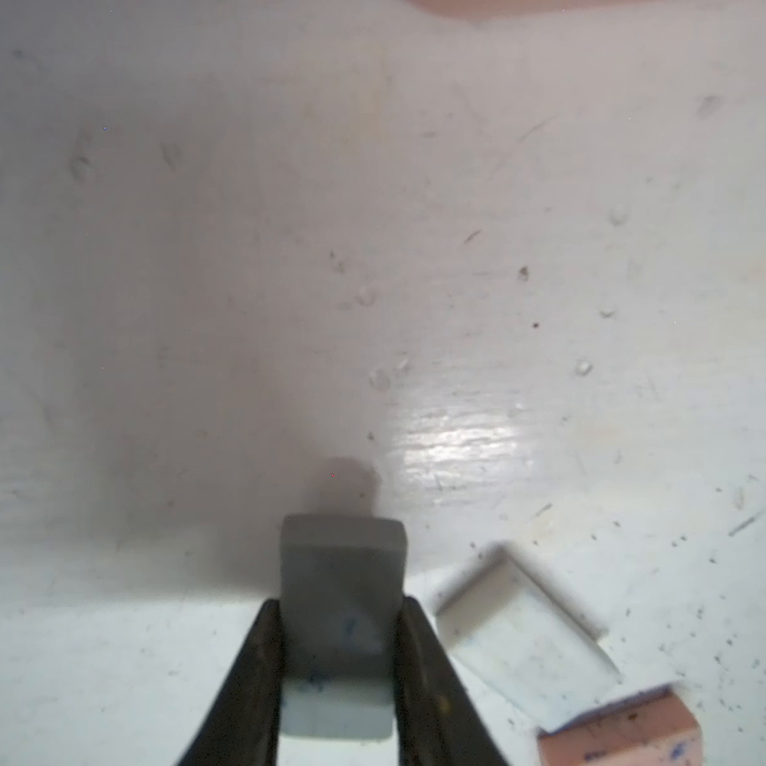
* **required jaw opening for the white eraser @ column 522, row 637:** 2.6 centimetres.
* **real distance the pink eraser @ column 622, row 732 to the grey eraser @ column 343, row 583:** 11.0 centimetres.
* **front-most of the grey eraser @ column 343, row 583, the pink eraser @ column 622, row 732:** The grey eraser.
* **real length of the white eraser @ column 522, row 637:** 4.9 centimetres.
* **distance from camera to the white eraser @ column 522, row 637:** 10.3 centimetres.
